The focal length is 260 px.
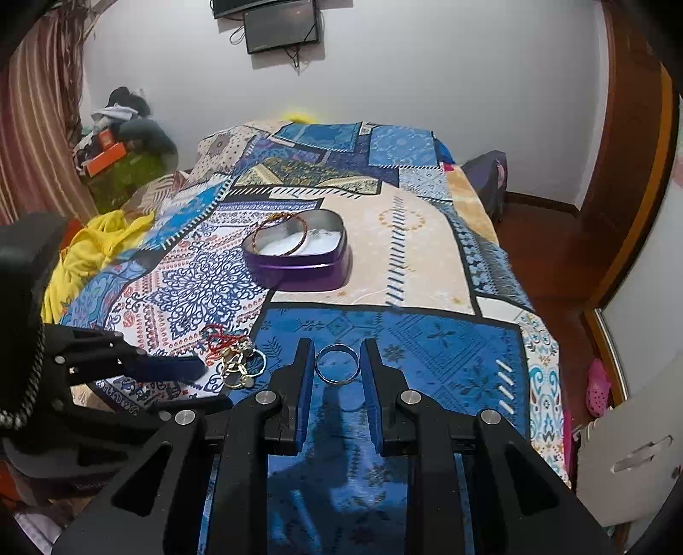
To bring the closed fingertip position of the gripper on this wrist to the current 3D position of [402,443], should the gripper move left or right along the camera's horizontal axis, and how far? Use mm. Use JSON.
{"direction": "right", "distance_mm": 19}

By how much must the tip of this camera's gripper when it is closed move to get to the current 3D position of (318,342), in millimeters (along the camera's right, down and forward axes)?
(-11, 4, 46)

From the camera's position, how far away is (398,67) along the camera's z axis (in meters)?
1.01

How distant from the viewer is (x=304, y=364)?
0.10m

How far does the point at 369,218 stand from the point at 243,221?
17.1 centimetres

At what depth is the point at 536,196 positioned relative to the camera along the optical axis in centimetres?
139.3

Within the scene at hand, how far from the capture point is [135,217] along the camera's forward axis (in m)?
0.87

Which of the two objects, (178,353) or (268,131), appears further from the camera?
(268,131)

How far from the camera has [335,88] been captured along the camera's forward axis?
1155 millimetres

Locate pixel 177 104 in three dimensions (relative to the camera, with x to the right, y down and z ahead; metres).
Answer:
(-1.012, -1.161, 1.211)

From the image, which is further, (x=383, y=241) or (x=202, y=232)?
(x=202, y=232)

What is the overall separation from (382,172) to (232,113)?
4.056 feet

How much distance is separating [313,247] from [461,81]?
4.885ft

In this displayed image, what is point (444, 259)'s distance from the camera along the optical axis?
0.23m

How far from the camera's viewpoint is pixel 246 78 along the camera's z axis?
1.12 m

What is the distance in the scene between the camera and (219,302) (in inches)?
8.98

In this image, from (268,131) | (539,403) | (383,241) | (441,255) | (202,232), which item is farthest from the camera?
(268,131)

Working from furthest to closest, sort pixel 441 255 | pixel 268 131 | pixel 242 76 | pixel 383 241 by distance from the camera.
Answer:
pixel 242 76 → pixel 268 131 → pixel 383 241 → pixel 441 255

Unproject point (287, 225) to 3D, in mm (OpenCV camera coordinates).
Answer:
(-46, -59, 269)

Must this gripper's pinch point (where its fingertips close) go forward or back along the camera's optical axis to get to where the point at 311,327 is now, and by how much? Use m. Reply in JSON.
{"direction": "forward", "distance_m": 0.058}

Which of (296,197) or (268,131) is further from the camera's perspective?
(268,131)

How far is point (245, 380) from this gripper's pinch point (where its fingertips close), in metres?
0.07

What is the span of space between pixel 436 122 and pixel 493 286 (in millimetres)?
1425

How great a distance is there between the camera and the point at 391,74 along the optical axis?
1.06m

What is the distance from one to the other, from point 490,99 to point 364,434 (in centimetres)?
168.5

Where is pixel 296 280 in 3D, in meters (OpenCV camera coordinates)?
(-0.029, -0.002, 0.214)

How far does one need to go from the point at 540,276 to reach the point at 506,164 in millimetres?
615
